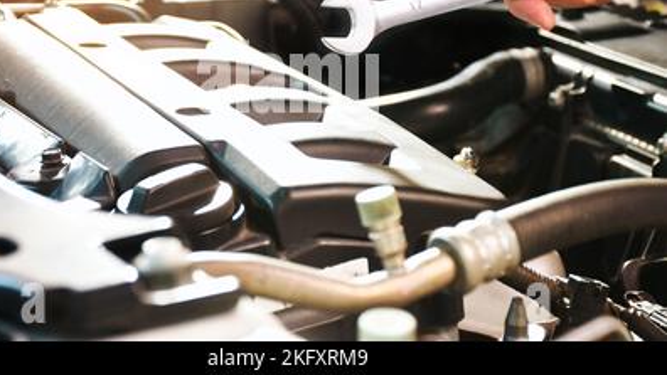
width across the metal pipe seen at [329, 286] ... 19 millimetres
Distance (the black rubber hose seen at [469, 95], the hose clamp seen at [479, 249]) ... 563 millimetres
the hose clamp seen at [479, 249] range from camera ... 790 millimetres
